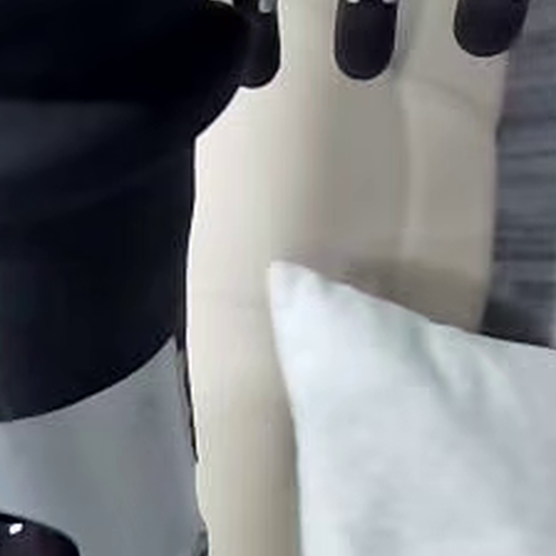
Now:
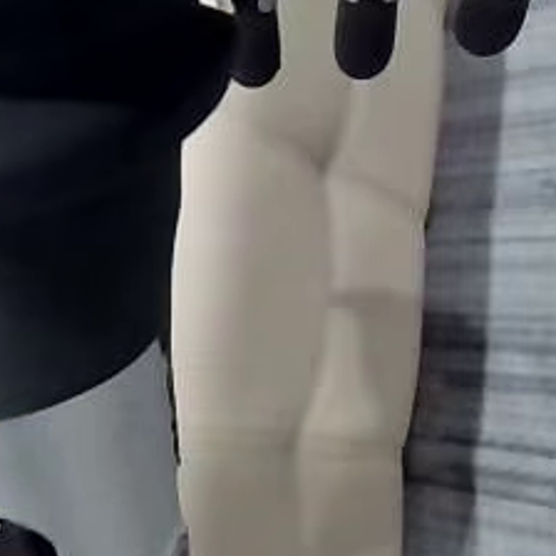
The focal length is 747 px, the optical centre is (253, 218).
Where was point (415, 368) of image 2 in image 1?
[485, 282]
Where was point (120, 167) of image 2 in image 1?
on the gripper
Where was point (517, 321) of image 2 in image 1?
out of view
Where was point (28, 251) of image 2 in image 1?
on the gripper
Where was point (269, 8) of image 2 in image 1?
on the gripper
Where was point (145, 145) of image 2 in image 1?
on the gripper
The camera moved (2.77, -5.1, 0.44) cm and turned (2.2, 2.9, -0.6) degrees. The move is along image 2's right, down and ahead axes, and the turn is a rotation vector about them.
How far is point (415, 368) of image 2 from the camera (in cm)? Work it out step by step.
Match in image 1: (485, 282)
Lens distortion: small
With the camera's turn undone = (485, 282) rotated by (-2.2, -2.9, 0.6) degrees = (444, 312)
Disparity in y = 312 - 368 = -56 px
Pixels from centre = 312 - 218 = 94 px
Depth = (focal length * move down - pixels from centre * move ahead) / disparity = (747 * (-5.1) - 94 * 0.44) / (-56) = (-3809.7 - 41.36) / (-56) = -3851.06 / (-56) = 68.8 cm
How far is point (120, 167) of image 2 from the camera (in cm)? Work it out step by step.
Match in image 1: it moves with the camera, so can't triangulate
Estimated depth ~ 6.2 cm
